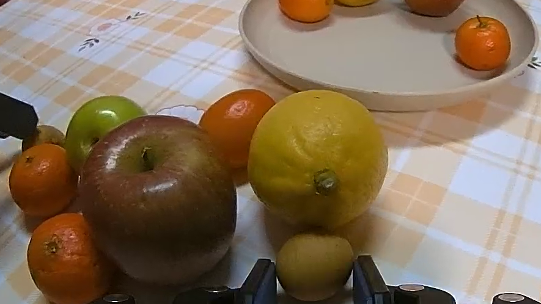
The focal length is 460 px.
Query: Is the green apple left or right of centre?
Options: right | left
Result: left
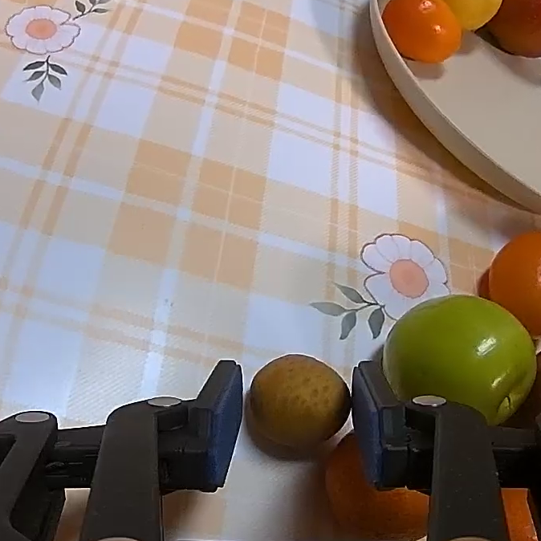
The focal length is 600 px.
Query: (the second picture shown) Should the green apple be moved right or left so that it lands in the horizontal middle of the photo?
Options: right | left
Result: left
